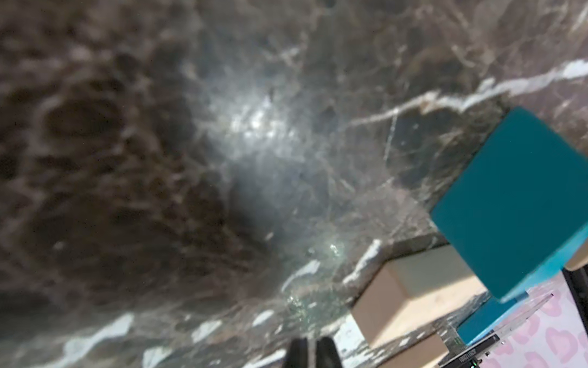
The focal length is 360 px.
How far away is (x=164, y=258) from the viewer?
6.8 centimetres

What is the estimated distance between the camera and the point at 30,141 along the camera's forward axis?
0.042 meters

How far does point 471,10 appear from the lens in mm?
59

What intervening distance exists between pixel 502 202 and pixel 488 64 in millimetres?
38

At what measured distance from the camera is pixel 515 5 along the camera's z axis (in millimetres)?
63

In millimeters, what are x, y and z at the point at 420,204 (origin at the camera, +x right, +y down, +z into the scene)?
(37, 6, 106)

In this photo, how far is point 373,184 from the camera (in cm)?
8.5

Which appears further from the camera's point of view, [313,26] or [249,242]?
[249,242]

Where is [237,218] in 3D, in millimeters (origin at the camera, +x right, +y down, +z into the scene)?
(-10, 6, 70)

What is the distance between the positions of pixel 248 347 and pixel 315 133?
80 millimetres

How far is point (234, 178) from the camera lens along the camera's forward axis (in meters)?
0.062

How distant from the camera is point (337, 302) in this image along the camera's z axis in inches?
5.01

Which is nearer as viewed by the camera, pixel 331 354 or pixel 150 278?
pixel 150 278

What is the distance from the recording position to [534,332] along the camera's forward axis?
2.550 feet

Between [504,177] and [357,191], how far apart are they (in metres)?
0.042

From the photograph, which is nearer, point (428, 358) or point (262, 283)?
point (262, 283)

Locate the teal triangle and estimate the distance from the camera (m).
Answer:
[521, 205], 0.090 m

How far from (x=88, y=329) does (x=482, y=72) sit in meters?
0.091
